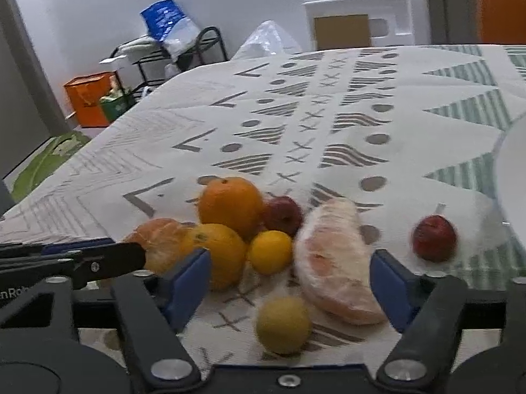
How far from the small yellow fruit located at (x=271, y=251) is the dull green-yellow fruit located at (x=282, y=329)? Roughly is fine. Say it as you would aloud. five centimetres
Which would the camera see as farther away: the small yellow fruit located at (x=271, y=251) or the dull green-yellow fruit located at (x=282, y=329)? the small yellow fruit
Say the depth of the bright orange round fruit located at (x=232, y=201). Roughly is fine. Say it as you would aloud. twenty-four centimetres
